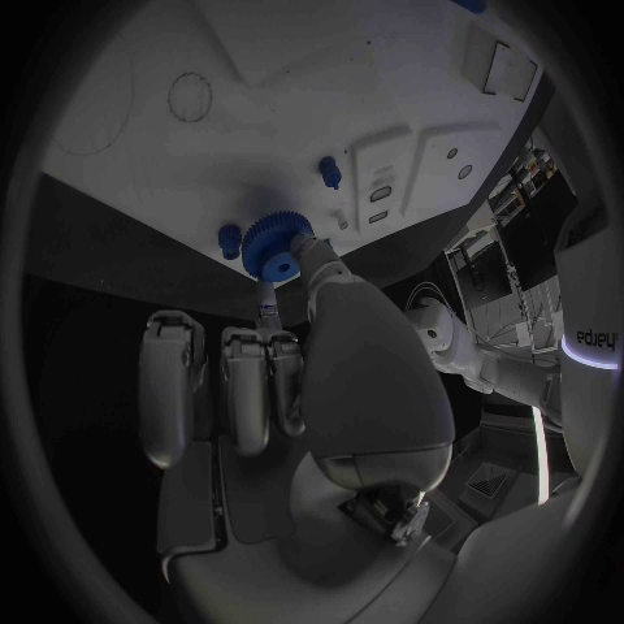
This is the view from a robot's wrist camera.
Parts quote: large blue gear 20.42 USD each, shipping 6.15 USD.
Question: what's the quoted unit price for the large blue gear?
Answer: The large blue gear is quoted at 20.42 USD each.

Question: Give me the range from the camera to point [395, 173]. Measure in cm.
Answer: 13.1 cm.

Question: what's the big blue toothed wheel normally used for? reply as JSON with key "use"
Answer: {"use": "transmitting rotation and torque by meshing with other gears"}

Question: In this picture, how far from the camera is point [220, 165] (cm)?
Answer: 9.1 cm.

Question: does point [234, 233] exceed 9.8 cm in distance from the camera
Reply YES or NO.
Answer: YES.

Question: Guess how far the small blue peg @ [229, 241] is from the lens. Measure in cm.
Answer: 13.9 cm.

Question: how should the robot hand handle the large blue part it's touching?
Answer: Hold it firmly but gently and keep it level, avoiding heavy pressure on the teeth.

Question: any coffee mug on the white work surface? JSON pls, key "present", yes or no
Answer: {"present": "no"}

